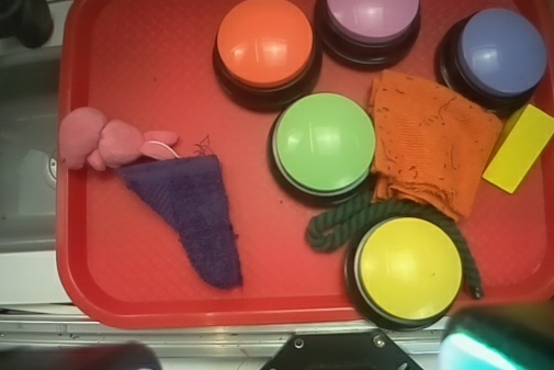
Prompt: Which side of the pink plush toy is the pale lilac button seen at (372,3) on, left or right? Format: JSON
Response: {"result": "right"}

Prompt: If this photo were printed on thin paper and held up to a light, would the pink plush toy look to the left or right of the yellow block seen at (522,148) when seen from the back? Format: JSON
Response: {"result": "right"}

Prompt: If the wrist turned the camera toward the dark purple knitted cloth seen at (191,214), would it be turning right or left? Format: JSON
Response: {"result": "left"}

Prompt: Would rotating the camera to the left push the pale lilac button seen at (372,3) further from the centre of view? Format: JSON
Response: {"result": "yes"}

